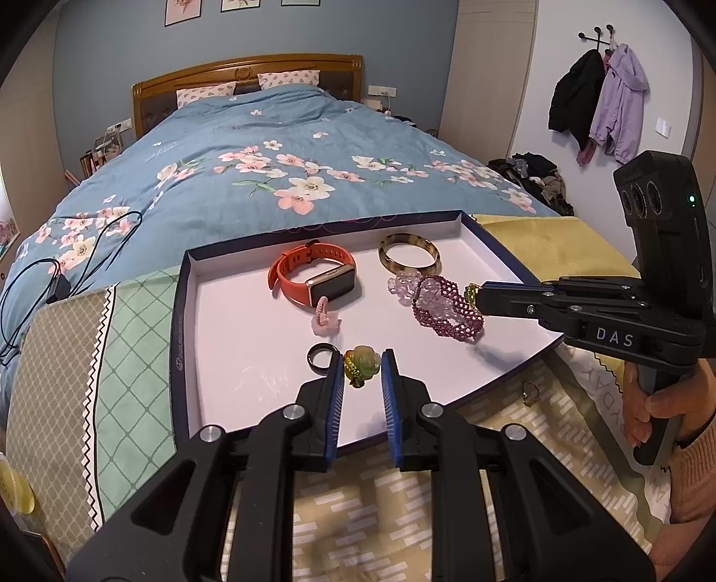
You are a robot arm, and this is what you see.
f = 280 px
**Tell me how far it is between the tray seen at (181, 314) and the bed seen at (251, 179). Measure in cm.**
39.8cm.

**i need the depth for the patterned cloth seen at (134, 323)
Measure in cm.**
17.8cm.

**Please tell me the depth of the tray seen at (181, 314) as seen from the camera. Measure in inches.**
6.7in.

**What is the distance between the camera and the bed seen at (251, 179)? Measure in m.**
0.481m.

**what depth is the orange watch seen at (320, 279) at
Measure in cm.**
20.2cm.

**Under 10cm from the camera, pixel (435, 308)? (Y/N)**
N.

